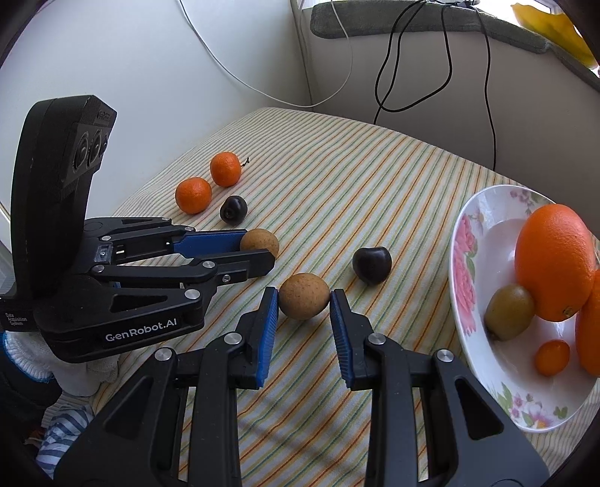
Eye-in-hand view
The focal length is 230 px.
- Distance of point 316,158 from the lens in centimeters? Number only.
= 23.7
- Distance of point 384,82 from the lens in centimeters? Number only.
= 31.8
- Distance of point 353,91 from the lens in centimeters? Number only.
= 38.0
- Distance of point 272,189 from the lens in centimeters? Number only.
= 21.9
- Distance of point 264,191 from the lens in centimeters? Number only.
= 21.9
